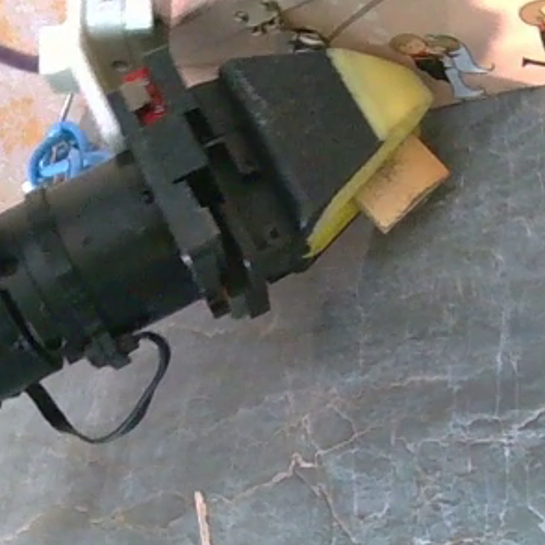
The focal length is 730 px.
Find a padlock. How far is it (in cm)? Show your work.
Pixel: (401, 188)
Edges: (369, 216), (432, 154)
Size in the image = sqrt((432 - 369)^2 + (216 - 154)^2) = 88 px
Physical size: about 3.1 cm
Depth = focal length * physical size / size in the image = 730 * 3.1 / 88 = 25.7 cm
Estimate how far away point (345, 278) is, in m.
0.283
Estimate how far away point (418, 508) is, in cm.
21.8
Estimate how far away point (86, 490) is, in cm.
38.9
